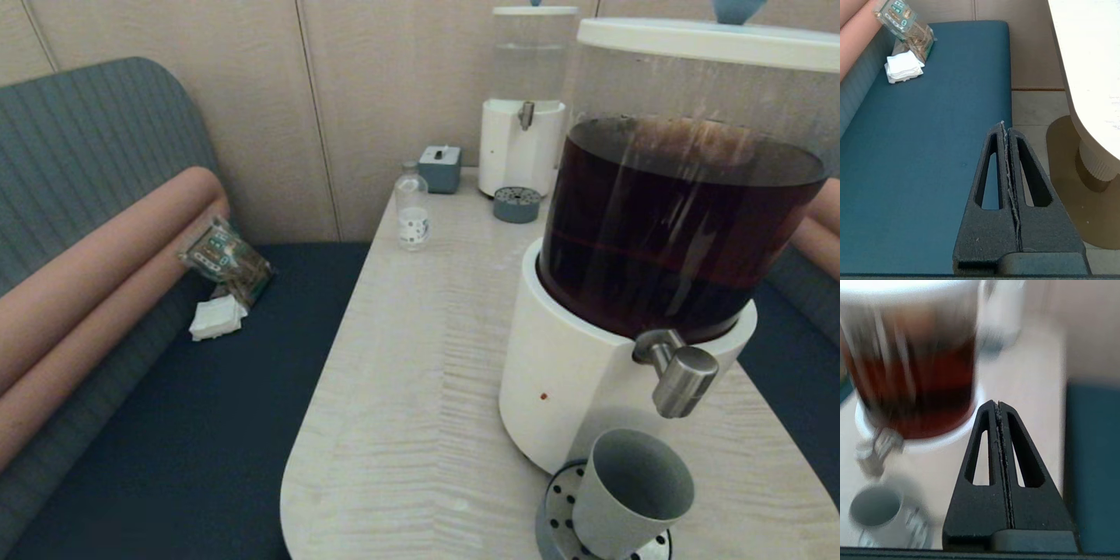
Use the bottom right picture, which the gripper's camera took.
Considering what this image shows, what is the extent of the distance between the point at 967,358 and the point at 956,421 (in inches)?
3.68

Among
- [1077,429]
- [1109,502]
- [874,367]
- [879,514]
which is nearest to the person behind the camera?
[874,367]

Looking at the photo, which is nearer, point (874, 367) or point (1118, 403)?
point (874, 367)

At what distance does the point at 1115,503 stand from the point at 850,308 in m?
0.914

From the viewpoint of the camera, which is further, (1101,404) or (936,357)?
(1101,404)

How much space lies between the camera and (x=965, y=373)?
317 mm

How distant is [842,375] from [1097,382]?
139.2 centimetres

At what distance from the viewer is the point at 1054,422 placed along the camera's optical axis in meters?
0.699

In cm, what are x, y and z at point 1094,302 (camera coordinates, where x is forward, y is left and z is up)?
(109.1, -49.6, 51.2)

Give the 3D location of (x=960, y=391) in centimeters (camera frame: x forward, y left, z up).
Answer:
(32.7, 2.7, 3.7)

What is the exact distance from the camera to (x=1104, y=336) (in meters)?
1.170

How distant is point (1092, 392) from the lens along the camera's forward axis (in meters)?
1.251

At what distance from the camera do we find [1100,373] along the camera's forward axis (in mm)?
1296

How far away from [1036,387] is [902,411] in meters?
0.577

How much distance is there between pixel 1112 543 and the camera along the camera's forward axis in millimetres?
741

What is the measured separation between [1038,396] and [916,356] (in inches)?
22.28

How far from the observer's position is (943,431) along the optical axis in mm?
352

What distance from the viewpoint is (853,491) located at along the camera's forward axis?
0.556 metres

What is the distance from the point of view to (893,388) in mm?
290

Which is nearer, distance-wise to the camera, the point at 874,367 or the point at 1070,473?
the point at 874,367

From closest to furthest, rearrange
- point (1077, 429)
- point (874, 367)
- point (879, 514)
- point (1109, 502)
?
point (874, 367), point (879, 514), point (1109, 502), point (1077, 429)

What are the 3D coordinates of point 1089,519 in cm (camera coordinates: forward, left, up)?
(79.7, -34.8, -31.6)
